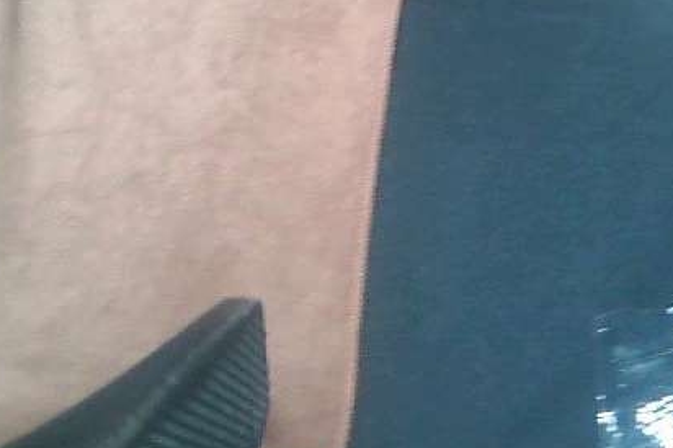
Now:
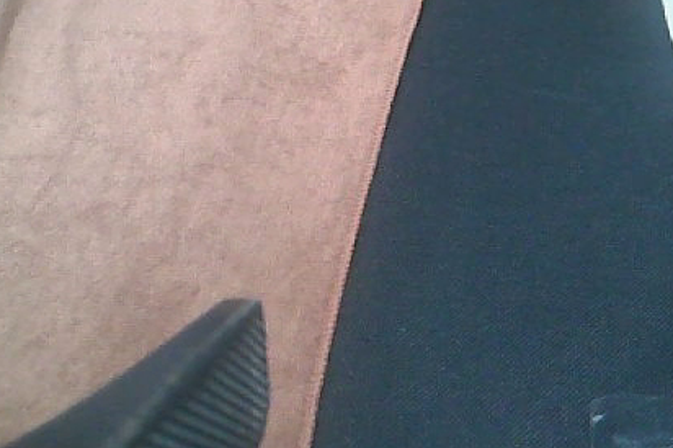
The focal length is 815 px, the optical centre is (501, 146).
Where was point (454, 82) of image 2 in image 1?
[451, 13]
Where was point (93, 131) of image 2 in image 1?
[119, 98]
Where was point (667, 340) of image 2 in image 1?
[661, 257]
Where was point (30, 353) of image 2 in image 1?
[105, 317]
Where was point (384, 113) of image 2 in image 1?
[387, 53]
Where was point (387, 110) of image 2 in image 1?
[390, 50]
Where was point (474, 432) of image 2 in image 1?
[494, 354]
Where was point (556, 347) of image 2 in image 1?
[561, 272]
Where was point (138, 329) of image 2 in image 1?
[193, 287]
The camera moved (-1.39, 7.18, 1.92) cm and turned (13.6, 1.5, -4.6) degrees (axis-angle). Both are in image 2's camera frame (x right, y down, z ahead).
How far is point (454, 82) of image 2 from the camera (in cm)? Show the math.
Same point in image 1: (451, 13)
Lens distortion: small
Corrected for the turn = (451, 13) rotated by (-13.6, -1.5, 4.6) degrees = (433, 203)
Disparity in y = 203 - 82 = 121 px
Pixels from centre = 203 - 146 = 57 px
Depth = (focal length * move down - pixels from centre * move ahead) / disparity = (815 * 7.18 - 57 * 1.92) / 121 = (5851.7 - 109.44) / 121 = 5742.26 / 121 = 47.5 cm
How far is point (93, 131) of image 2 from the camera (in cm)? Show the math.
Same point in image 1: (119, 98)
Lens distortion: small
Corrected for the turn = (119, 98) rotated by (-13.6, -1.5, 4.6) degrees = (86, 261)
Disparity in y = 261 - 131 = 130 px
Pixels from centre = 261 - 146 = 115 px
Depth = (focal length * move down - pixels from centre * move ahead) / disparity = (815 * 7.18 - 115 * 1.92) / 130 = (5851.7 - 220.8) / 130 = 5630.9 / 130 = 43.3 cm
